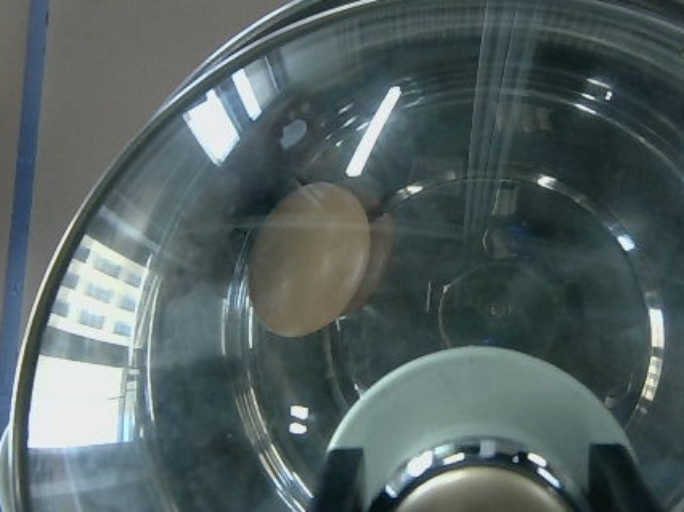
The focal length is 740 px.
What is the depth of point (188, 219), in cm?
22.1
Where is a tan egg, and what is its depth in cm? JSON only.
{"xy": [312, 246], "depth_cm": 25.1}
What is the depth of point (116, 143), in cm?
35.2
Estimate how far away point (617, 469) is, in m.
0.134
